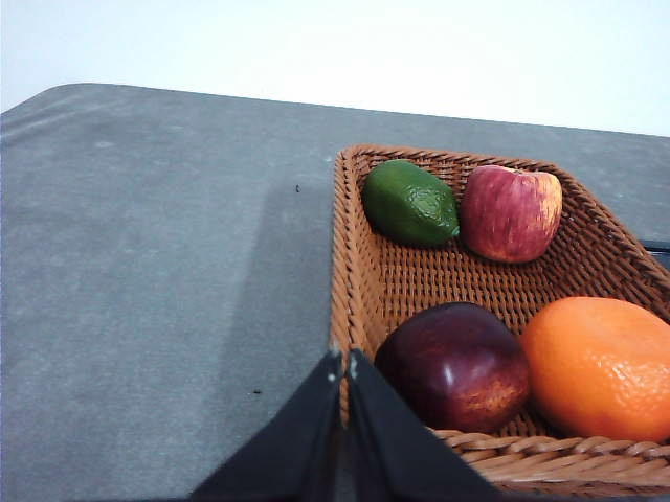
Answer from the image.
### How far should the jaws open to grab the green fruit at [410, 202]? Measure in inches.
about 3.2 inches

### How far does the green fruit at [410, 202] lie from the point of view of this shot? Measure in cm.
about 34.8 centimetres

